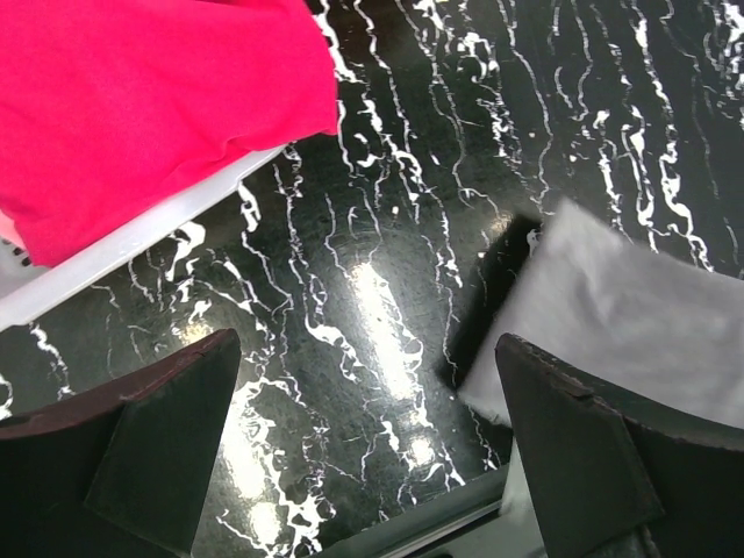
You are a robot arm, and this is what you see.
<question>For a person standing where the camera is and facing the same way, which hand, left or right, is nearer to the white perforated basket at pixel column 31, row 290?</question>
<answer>left</answer>
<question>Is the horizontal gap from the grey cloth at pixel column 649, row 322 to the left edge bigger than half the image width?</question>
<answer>yes</answer>
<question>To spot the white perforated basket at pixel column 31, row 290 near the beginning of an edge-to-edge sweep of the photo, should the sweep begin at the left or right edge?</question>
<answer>left</answer>
